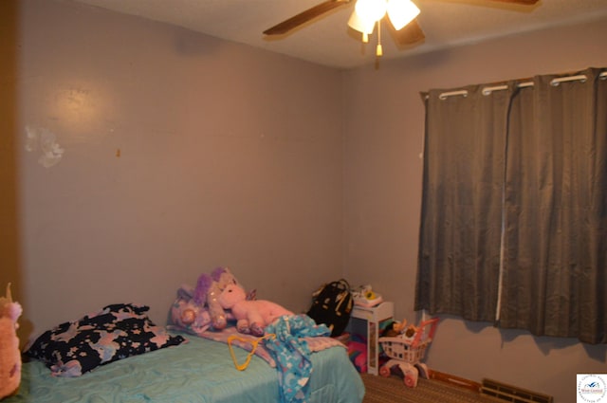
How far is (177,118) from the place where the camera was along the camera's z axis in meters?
3.35

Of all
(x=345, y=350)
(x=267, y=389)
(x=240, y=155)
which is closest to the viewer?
(x=267, y=389)

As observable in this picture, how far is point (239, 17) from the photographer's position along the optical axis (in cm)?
316

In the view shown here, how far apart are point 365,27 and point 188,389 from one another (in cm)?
190

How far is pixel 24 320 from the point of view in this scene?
8.80ft

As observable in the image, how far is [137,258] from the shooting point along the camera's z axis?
10.4 ft

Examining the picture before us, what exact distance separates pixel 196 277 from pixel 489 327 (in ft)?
7.26

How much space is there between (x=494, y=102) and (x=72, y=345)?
10.3 ft

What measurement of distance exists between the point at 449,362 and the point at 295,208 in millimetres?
1771

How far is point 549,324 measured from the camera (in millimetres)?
3281

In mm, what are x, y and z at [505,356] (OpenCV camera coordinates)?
(1494, 1141, 3588)

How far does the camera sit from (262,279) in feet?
12.8

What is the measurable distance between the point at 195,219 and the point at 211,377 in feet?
4.24

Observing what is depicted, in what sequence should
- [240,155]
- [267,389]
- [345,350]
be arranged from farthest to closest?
[240,155] > [345,350] > [267,389]

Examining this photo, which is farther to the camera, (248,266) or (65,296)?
(248,266)

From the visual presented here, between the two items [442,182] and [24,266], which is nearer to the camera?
[24,266]

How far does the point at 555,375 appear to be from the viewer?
3352 mm

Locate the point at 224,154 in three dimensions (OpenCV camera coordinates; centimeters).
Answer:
(-59, -35, 363)

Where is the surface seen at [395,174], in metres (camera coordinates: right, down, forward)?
(0.79, -0.24, 4.22)

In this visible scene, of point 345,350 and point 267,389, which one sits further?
point 345,350

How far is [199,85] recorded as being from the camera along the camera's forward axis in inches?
137

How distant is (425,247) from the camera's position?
3.93 meters

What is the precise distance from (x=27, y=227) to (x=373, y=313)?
2.61m
